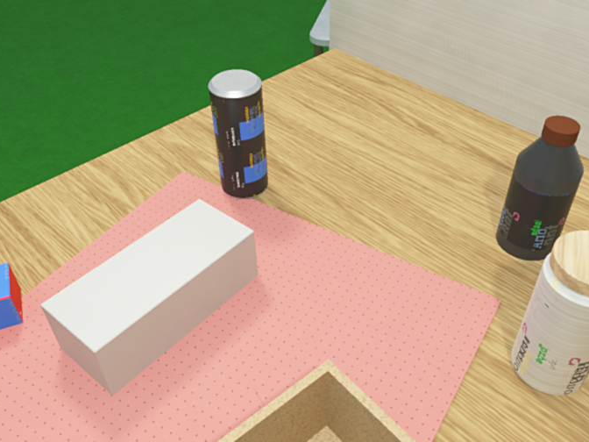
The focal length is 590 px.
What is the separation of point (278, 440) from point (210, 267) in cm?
16.1

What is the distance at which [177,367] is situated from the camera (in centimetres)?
49.9

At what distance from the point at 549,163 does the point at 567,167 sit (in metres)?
0.016

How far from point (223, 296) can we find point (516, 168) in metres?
0.295

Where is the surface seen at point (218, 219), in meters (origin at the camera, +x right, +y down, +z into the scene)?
(-0.070, -0.001, 0.548)

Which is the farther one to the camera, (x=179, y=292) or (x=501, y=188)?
(x=501, y=188)

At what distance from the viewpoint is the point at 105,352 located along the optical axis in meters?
0.451

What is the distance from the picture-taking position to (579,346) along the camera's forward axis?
42.3 cm

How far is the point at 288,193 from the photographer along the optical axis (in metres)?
0.672

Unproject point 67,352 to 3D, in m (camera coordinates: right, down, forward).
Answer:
(-0.191, 0.111, 0.505)

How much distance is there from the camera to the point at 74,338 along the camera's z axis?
18.12 inches

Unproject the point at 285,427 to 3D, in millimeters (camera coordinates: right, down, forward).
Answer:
(-6, 141, 406)

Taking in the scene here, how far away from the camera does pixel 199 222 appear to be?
0.546 metres

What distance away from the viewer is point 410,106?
80.7 centimetres

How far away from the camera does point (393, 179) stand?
2.254 ft

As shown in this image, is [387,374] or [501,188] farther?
[501,188]

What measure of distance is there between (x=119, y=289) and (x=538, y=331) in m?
0.328

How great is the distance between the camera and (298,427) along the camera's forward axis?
0.420 meters

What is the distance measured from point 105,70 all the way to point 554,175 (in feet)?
7.721

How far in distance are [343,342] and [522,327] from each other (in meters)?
0.148
